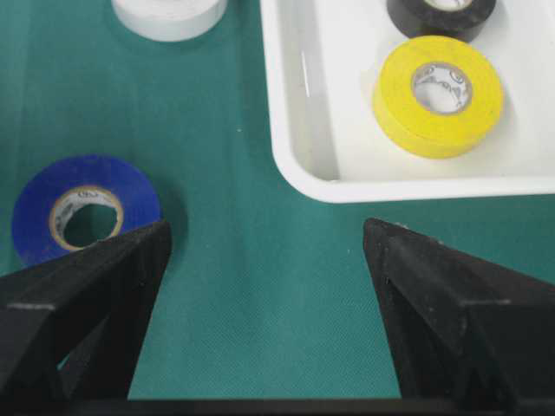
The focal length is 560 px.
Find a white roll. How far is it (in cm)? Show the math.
Location: (162, 21)
Edge pixels: (120, 20), (218, 20)
Size in pixels = 218 - 120 = 98 px
Physical size ≈ 6.1 cm
Depth = focal length · physical size / size in pixels = 560 · 6.1 / 98 = 34.9 cm
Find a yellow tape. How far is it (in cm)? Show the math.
Location: (432, 134)
Edge pixels: (390, 55), (482, 138)
Size in pixels = √((482 - 390)² + (138 - 55)²) = 124 px
Physical size ≈ 7.4 cm
Depth = focal length · physical size / size in pixels = 560 · 7.4 / 124 = 33.4 cm
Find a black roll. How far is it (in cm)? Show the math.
Location: (414, 17)
Edge pixels: (393, 20), (485, 20)
Size in pixels = 485 - 393 = 92 px
Physical size ≈ 5.7 cm
Depth = focal length · physical size / size in pixels = 560 · 5.7 / 92 = 34.7 cm
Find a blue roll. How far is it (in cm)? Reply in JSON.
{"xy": [72, 184], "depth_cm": 29.7}
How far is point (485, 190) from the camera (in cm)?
28.8
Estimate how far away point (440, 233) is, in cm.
32.0
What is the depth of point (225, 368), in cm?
28.3
